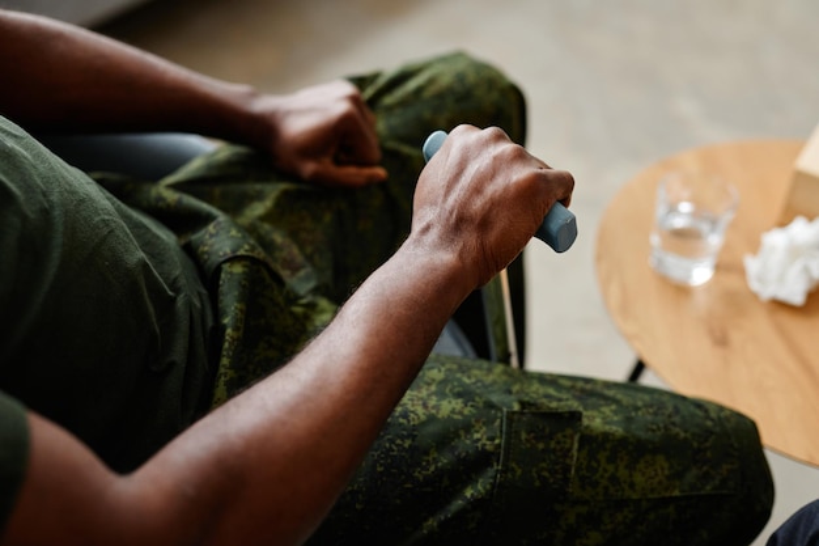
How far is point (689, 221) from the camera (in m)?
1.102
